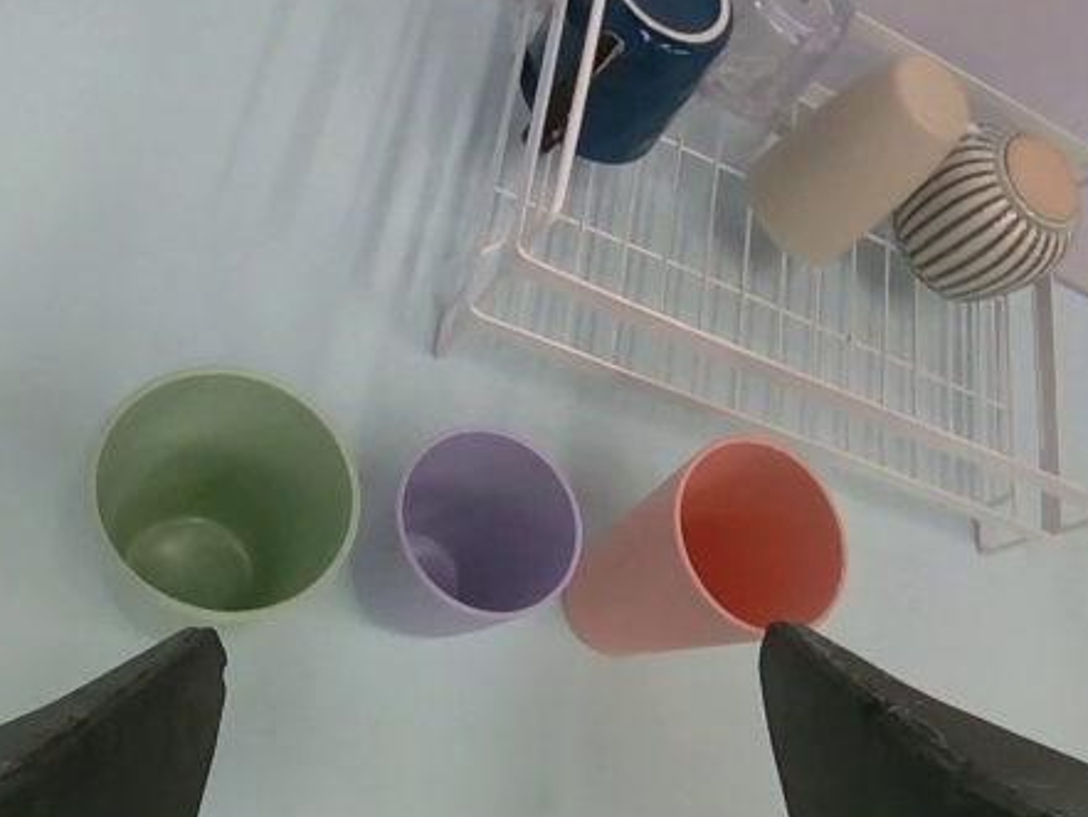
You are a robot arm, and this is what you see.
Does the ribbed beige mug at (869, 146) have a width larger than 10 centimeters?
no

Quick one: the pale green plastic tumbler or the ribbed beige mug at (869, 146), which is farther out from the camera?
ribbed beige mug

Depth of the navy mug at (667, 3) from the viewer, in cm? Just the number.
46.7

